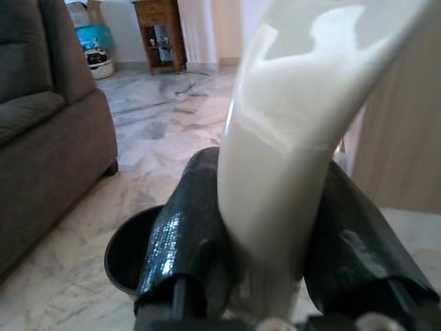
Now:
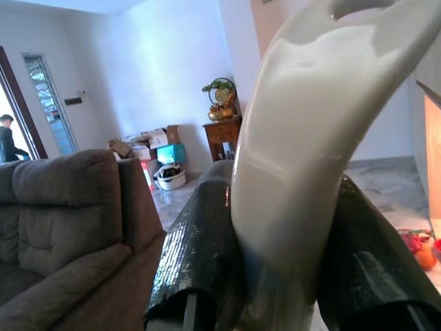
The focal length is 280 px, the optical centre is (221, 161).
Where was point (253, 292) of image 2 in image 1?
on the gripper
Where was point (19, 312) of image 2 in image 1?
out of view
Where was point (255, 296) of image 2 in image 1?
on the gripper
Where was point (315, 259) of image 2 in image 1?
on the gripper
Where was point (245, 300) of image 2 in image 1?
on the gripper
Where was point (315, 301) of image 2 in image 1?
on the gripper
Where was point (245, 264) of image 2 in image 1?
on the gripper
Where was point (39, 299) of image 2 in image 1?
out of view
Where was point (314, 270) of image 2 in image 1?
on the gripper
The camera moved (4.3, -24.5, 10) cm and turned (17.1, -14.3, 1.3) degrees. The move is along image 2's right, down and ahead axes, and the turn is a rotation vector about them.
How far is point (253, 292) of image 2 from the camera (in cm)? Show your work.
Match in image 1: it moves with the camera, so can't triangulate
Depth ≈ 6.4 cm
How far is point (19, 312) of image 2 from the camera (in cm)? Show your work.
Match in image 1: out of view, so can't triangulate
Depth ≈ 88.2 cm
